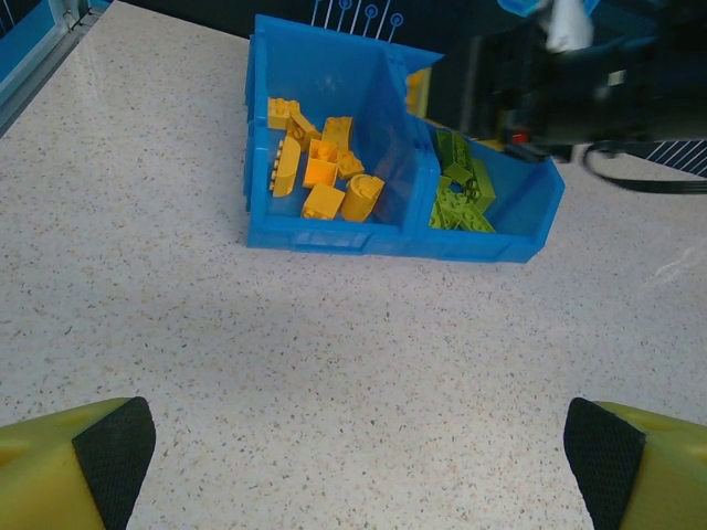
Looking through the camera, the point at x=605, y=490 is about 79 millimeters away.
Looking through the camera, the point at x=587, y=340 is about 474 millimeters away.
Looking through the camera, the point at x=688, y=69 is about 209 millimeters away.
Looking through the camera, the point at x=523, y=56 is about 246 millimeters away.
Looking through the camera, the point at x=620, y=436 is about 75 millimeters away.
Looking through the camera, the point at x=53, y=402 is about 301 millimeters away.
